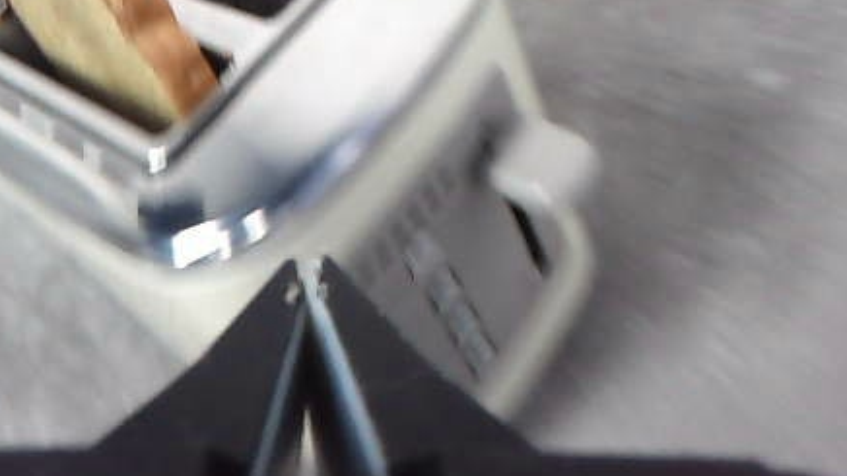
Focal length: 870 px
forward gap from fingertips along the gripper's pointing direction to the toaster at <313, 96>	0.127m
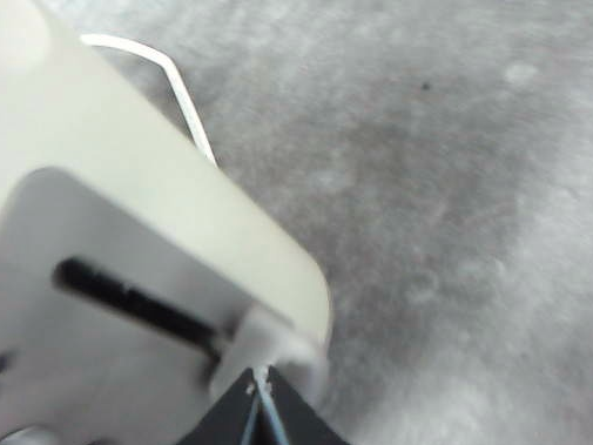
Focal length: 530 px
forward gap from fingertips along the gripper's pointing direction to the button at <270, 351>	0.039m
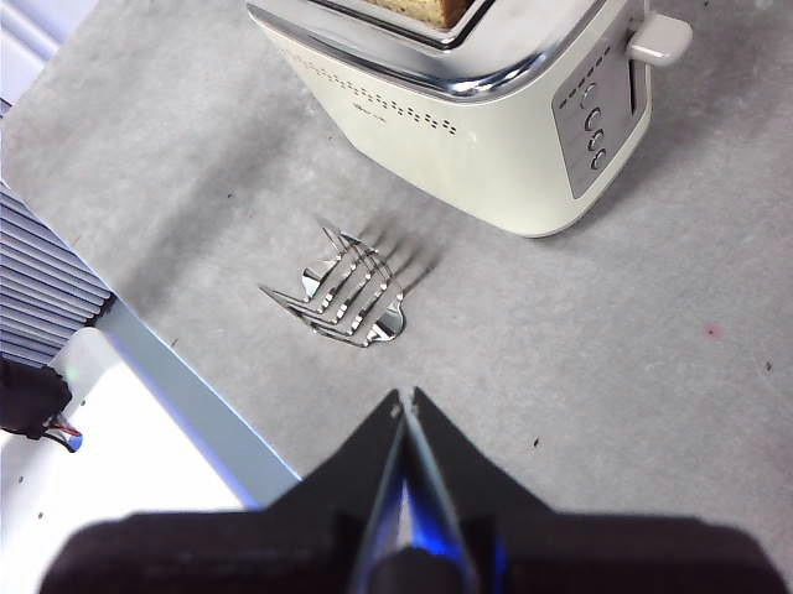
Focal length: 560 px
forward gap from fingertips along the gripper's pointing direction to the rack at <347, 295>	0.338m
